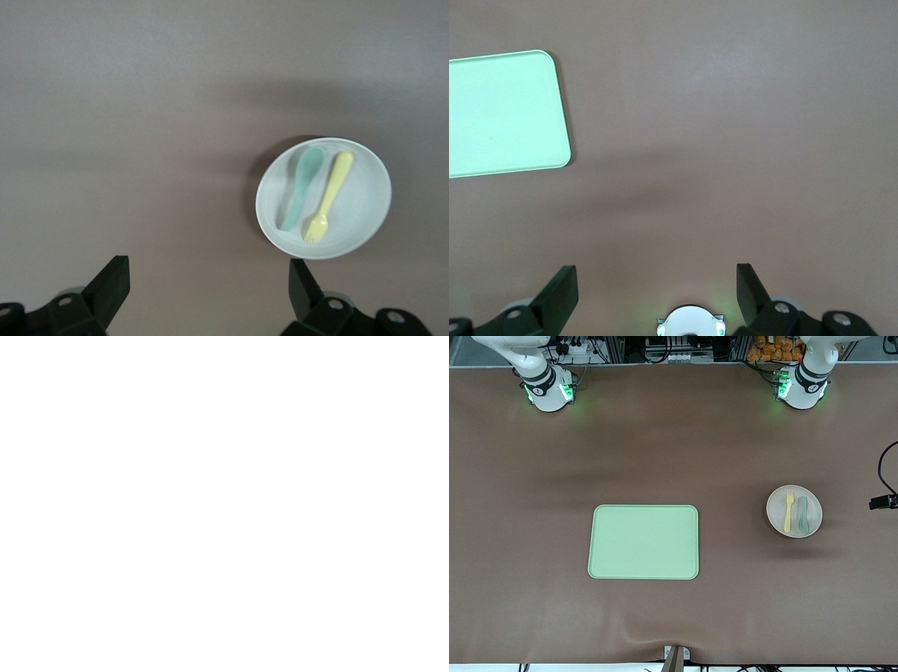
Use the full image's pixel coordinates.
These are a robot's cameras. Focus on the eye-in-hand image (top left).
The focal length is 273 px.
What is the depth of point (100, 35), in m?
0.351
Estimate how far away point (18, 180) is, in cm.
41.6
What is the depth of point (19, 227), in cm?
44.2
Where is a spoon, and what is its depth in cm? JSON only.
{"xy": [302, 187], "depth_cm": 40.8}
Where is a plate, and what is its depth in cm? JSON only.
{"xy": [364, 210], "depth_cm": 43.0}
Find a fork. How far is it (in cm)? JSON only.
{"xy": [329, 198], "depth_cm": 42.0}
